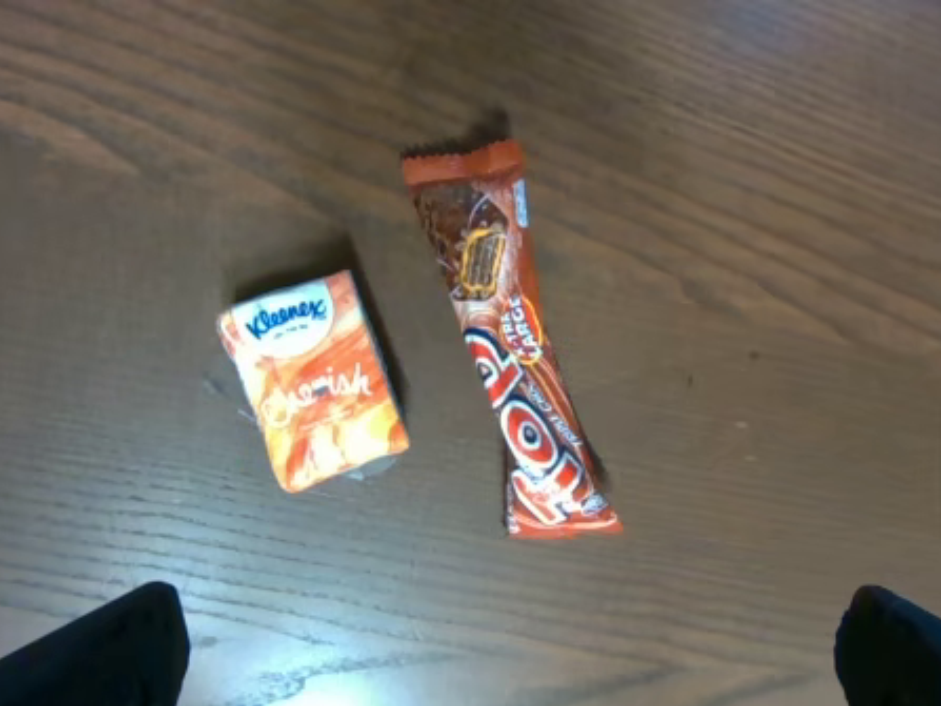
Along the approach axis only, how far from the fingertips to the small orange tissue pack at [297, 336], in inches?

7 in

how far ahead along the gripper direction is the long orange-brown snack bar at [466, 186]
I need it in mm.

214 mm

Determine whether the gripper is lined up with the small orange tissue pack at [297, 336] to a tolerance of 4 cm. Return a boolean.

False

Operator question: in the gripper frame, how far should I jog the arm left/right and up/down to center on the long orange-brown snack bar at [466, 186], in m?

Left 0.02 m, up 0.02 m

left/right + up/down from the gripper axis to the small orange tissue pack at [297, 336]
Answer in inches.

Left 3 in, down 1 in

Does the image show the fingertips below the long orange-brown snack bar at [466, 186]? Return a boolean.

True

